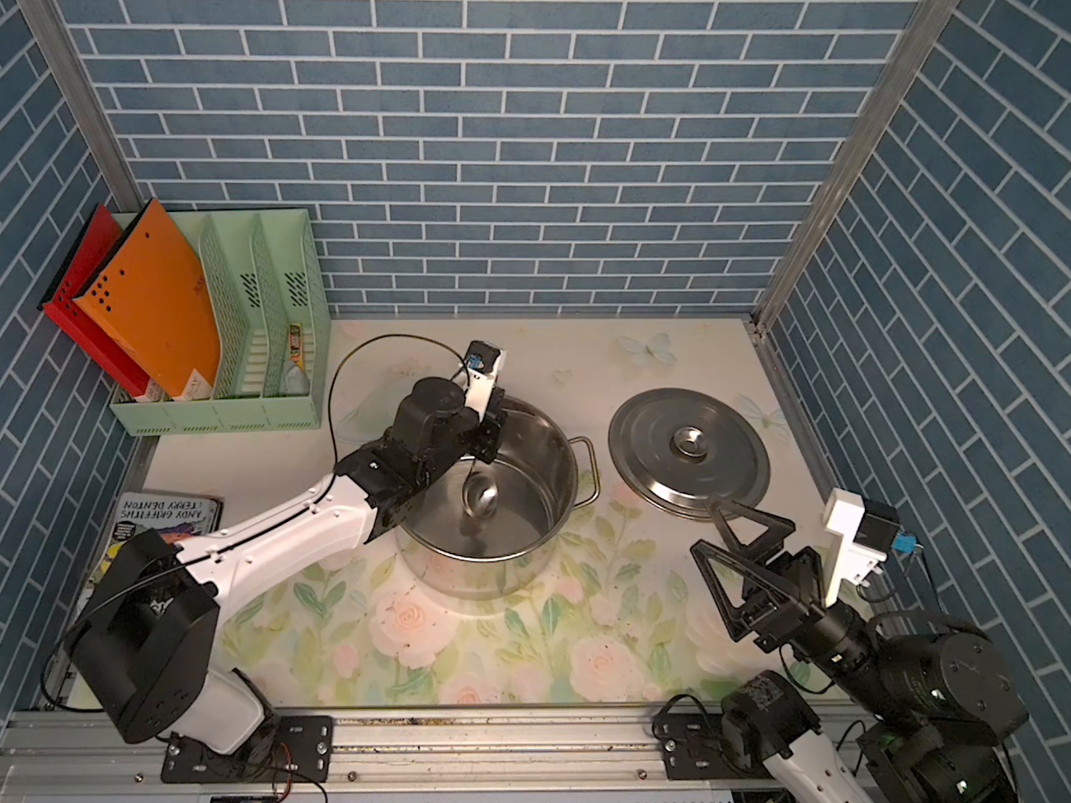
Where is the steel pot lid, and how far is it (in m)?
(688, 454), 1.008 m
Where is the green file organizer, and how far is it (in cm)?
(267, 283), 111.4 cm
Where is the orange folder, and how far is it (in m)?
(154, 295), 1.026 m
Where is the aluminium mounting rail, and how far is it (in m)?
(578, 784), 0.733 m
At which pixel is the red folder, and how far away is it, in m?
(59, 304), 0.840 m
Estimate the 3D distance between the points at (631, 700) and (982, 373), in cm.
61.1
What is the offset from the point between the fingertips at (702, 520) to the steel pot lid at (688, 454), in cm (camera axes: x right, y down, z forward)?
16.4, 0.3, 45.4
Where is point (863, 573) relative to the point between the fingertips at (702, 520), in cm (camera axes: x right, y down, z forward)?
11.2, 3.1, -5.3
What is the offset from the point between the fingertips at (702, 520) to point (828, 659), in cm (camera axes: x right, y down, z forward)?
8.4, 10.3, -5.1
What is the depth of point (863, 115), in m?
0.94
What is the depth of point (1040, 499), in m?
0.69
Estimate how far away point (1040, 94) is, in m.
0.69
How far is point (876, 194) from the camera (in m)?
0.96
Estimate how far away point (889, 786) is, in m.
0.48
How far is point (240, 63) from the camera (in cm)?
88.0
